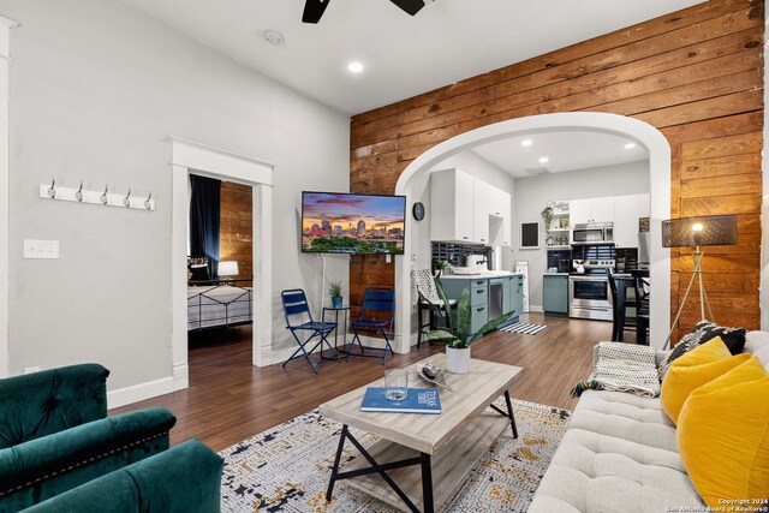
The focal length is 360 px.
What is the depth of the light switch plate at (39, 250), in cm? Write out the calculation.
Edge pixels: (22, 249), (59, 249)
Actual size: about 26.1 cm
Apparent size = 59 - 22 = 37 px
Distance = focal length * actual size / apparent size = 360 * 26.1 / 37 = 253.9 cm
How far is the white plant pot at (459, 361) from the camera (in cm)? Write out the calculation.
Edge pixels: (458, 348), (458, 373)
Actual size: about 16.2 cm
Apparent size = 373 - 348 = 25 px
Distance = focal length * actual size / apparent size = 360 * 16.2 / 25 = 233.3 cm
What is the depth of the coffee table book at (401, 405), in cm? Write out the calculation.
Edge pixels: (361, 400), (440, 402)
Actual size: about 39.2 cm
Apparent size = sqrt((440 - 361)^2 + (402 - 400)^2) = 79 px
Distance = focal length * actual size / apparent size = 360 * 39.2 / 79 = 178.6 cm
